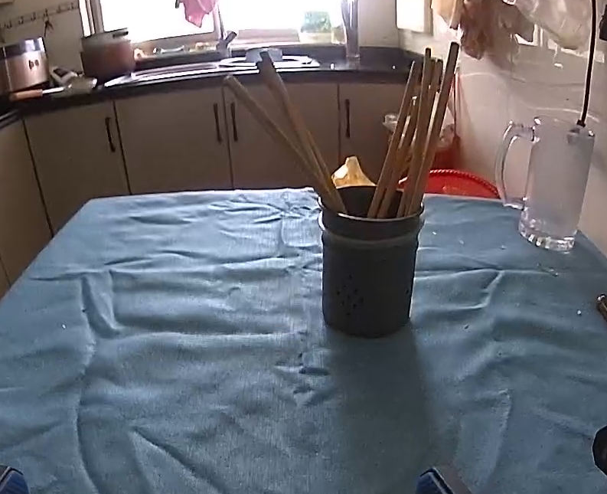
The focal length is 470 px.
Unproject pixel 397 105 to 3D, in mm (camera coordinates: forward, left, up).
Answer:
(1509, -321, 477)

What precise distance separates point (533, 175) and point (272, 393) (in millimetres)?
431

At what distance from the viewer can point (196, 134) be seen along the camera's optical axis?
1.54 meters

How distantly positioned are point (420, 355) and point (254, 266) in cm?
19.5

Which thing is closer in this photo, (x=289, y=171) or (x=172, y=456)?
(x=172, y=456)

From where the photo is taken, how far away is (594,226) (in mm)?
711

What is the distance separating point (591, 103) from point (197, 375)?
77.1cm

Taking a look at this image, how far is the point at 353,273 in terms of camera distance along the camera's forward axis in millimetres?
352

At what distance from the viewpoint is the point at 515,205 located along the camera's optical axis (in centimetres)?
63.7

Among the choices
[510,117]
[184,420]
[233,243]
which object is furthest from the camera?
[510,117]

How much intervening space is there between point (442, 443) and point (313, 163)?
20.8 centimetres

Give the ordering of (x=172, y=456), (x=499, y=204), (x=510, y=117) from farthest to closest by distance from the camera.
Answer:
1. (x=510, y=117)
2. (x=499, y=204)
3. (x=172, y=456)

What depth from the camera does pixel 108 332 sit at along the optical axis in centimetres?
37.2

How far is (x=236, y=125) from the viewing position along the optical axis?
5.019 ft

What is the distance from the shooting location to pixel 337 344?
368 millimetres

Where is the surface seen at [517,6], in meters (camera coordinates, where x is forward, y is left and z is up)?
(0.669, -0.373, 0.419)

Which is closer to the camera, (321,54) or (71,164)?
(71,164)

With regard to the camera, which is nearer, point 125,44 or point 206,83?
point 206,83

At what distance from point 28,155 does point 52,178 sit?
13.2cm

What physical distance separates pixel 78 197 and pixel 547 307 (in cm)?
162.1

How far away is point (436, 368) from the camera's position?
0.35m

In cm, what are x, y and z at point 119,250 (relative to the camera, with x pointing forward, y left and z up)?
(50.8, 20.8, 0.1)

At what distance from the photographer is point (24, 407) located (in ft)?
0.94
